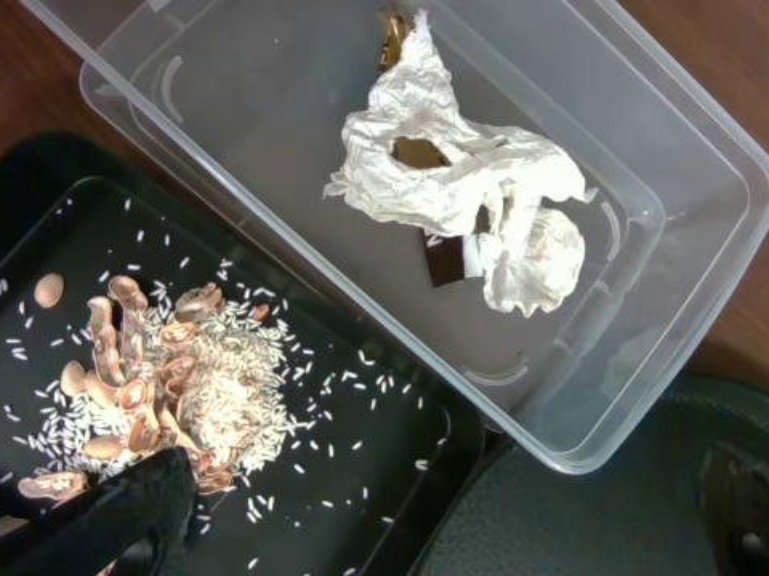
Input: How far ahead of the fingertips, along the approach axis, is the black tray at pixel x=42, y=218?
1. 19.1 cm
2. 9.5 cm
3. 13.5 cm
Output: 1
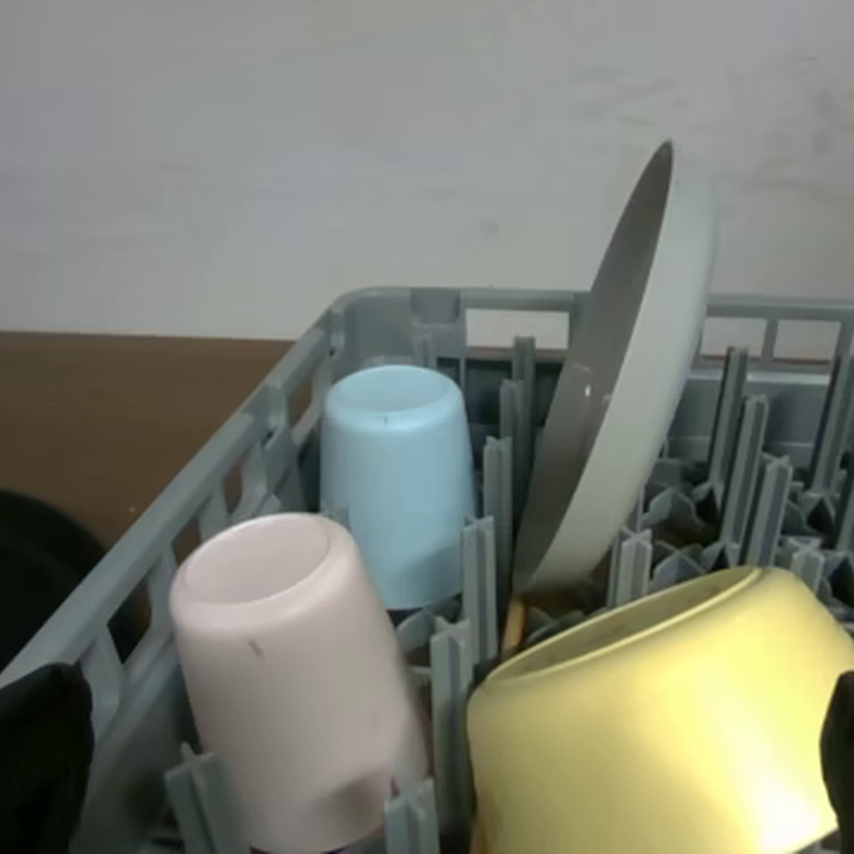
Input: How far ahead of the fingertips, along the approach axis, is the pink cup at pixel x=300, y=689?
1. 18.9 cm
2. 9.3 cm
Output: 2
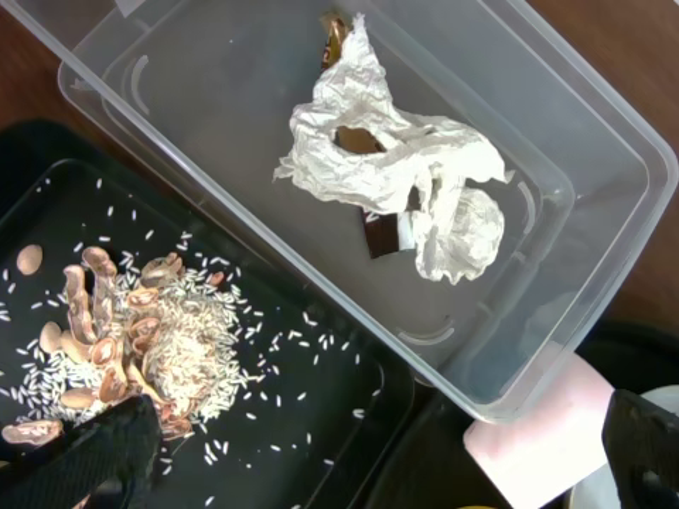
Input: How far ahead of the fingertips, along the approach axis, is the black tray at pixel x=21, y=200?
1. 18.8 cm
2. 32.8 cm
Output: 1
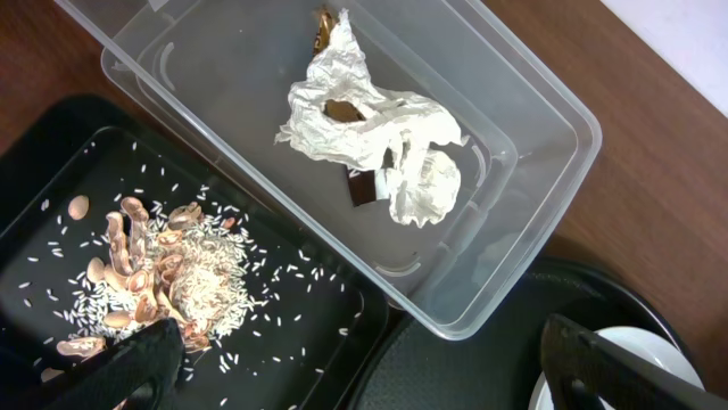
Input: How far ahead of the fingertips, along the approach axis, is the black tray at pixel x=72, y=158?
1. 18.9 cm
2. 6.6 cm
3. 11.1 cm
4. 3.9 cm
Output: 1
